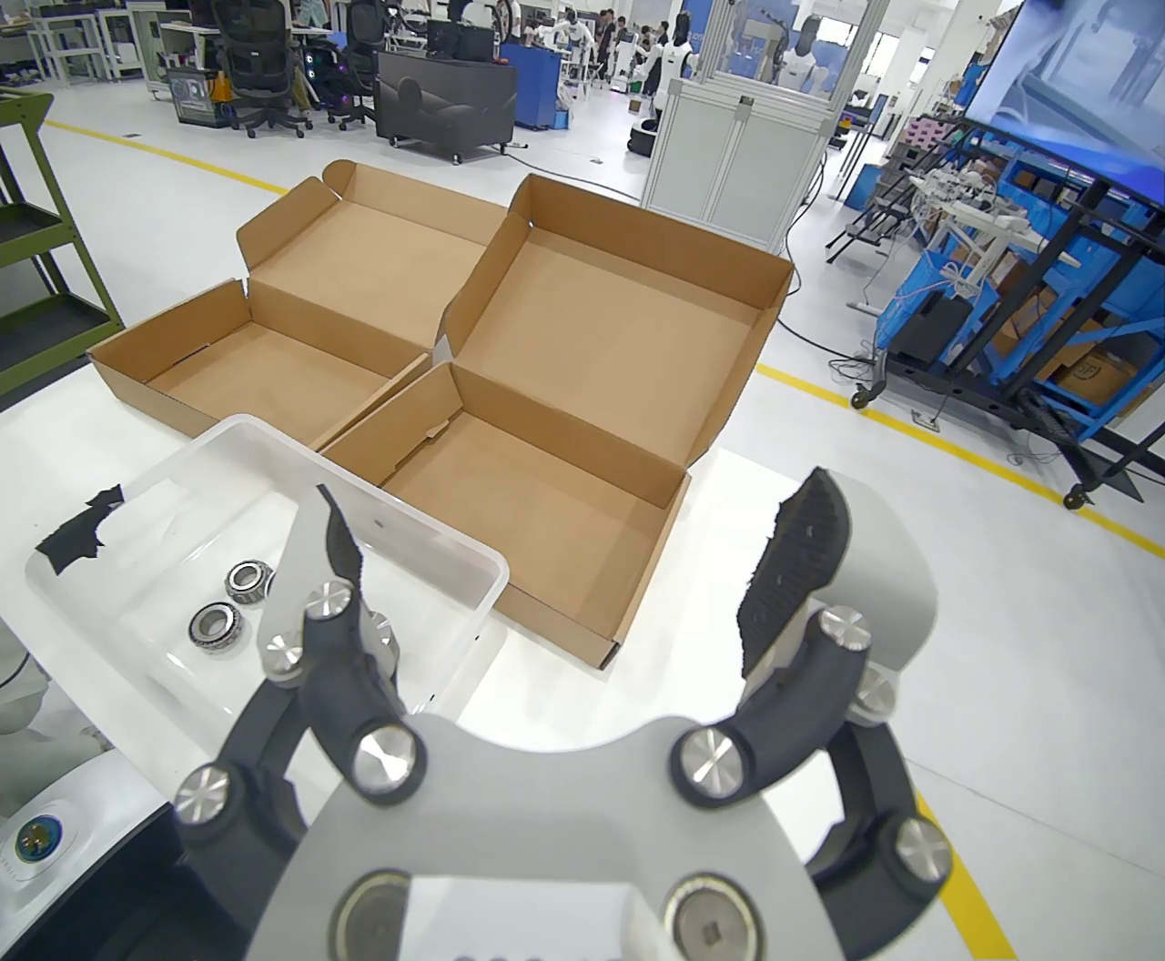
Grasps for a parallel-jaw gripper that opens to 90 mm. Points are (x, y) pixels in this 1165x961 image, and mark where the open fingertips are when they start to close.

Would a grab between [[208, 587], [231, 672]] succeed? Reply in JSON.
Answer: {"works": true}

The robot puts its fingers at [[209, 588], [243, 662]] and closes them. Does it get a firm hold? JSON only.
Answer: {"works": true}

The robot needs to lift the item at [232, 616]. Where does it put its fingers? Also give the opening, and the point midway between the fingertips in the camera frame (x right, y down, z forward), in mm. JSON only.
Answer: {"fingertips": [[212, 589], [222, 673]], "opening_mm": 79, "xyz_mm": [-297, 141, 349]}

